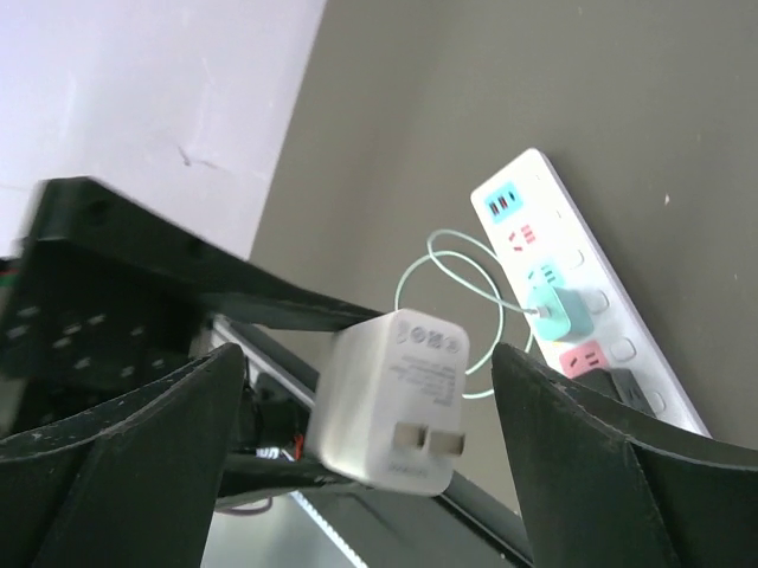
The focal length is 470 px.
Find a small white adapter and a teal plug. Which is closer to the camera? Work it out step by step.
Small white adapter: at (385, 417), depth ≈ 13.9 cm
Teal plug: at (566, 322), depth ≈ 34.1 cm
Depths: 13.9 < 34.1
Closer: small white adapter
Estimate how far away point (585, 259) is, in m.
0.380
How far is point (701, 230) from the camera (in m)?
0.353
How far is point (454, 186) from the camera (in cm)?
51.8
